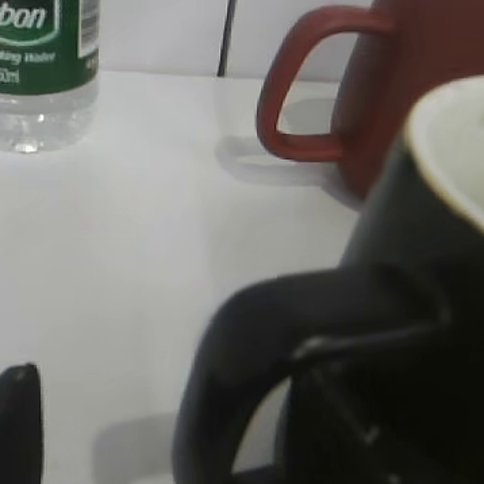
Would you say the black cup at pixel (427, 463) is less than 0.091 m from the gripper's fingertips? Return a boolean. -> True
